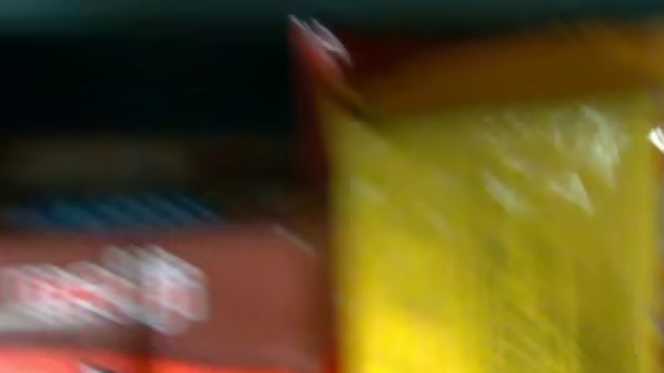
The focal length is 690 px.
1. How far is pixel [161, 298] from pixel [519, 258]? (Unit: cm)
5.5 centimetres
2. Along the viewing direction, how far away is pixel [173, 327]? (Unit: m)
0.100 metres
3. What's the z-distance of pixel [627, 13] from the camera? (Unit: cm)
9.2 centimetres
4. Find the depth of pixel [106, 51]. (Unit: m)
0.146 metres
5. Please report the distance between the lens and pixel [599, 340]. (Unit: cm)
10.7 centimetres
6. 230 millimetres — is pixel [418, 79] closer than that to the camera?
yes
